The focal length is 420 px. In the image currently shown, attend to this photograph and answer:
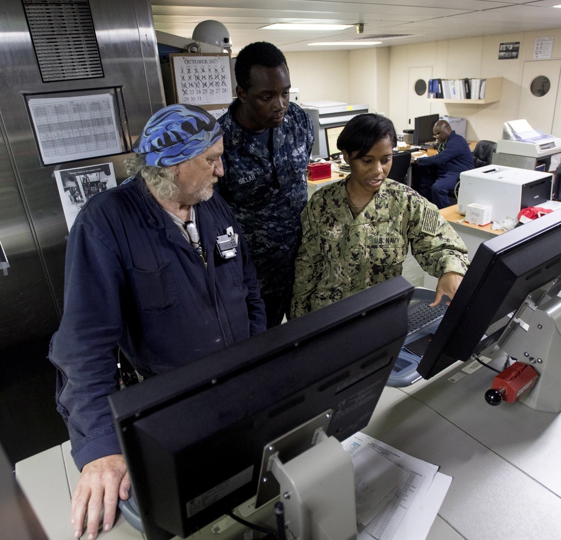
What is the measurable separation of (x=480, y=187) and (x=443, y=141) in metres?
2.50

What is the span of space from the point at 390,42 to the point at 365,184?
19.4ft

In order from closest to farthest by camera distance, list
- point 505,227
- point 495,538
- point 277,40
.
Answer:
point 495,538, point 505,227, point 277,40

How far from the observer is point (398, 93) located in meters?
7.25

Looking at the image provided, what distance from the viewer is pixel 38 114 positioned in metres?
1.61

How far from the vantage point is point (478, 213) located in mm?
2822

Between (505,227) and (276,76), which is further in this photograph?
(505,227)

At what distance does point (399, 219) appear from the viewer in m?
1.53

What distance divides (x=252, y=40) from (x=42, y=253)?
12.6 feet

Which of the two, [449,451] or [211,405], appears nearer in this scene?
[211,405]

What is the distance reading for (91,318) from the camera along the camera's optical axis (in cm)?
103

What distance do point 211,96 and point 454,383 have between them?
1.77m

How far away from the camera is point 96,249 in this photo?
107cm

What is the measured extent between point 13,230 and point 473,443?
5.81 ft

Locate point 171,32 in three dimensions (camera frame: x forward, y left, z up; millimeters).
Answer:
(3799, 974, 2132)

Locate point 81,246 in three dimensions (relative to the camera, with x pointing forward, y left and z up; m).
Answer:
(1.06, 0.50, 0.06)

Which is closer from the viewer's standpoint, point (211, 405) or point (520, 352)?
point (211, 405)

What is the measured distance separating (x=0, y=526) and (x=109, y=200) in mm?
1098

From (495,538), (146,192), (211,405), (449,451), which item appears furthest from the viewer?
(146,192)

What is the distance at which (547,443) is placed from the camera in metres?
1.01

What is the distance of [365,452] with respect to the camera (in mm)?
1013

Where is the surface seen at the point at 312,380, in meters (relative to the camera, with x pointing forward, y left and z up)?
(0.64, -0.05, -0.17)

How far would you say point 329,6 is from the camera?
2713 mm
